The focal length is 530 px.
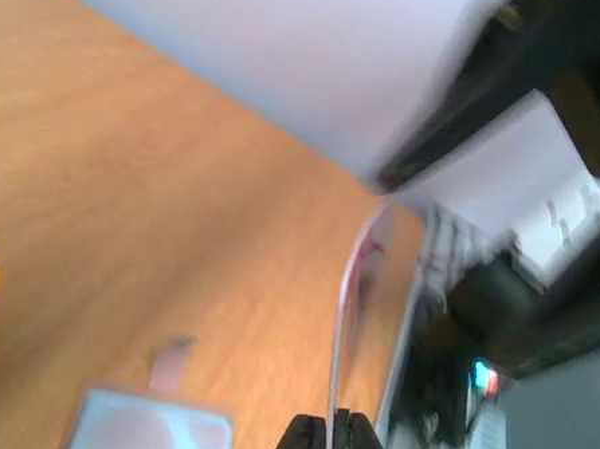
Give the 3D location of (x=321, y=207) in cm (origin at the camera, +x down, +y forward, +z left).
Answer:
(-2.1, 63.7, -2.6)

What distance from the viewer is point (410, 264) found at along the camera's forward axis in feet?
2.063

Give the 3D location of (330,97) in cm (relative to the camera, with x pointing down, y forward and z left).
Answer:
(-17.5, 73.3, -4.3)

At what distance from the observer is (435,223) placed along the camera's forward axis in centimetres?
73.4

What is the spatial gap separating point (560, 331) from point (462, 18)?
1.938 feet

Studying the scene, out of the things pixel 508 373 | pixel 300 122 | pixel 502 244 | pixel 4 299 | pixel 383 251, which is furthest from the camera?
pixel 300 122

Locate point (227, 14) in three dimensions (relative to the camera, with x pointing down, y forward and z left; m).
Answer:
(-0.281, 0.723, 0.096)

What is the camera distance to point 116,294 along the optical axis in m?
0.410

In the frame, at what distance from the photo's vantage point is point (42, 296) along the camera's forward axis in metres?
0.380

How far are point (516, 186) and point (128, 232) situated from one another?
52.9 cm

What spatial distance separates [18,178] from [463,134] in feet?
1.430

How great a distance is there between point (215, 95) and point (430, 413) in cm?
49.3

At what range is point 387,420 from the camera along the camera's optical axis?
43.0 cm

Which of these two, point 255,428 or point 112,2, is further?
point 112,2

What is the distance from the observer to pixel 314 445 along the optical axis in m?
0.079

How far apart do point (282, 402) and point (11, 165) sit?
0.306 meters

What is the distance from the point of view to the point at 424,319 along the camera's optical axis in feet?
1.807

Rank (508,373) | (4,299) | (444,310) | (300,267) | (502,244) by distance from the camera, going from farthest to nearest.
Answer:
(300,267)
(444,310)
(502,244)
(4,299)
(508,373)

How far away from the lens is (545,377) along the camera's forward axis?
1.878ft

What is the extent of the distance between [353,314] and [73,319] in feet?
0.840

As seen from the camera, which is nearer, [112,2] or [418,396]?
[418,396]

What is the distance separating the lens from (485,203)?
2.482 ft

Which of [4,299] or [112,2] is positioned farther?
[112,2]
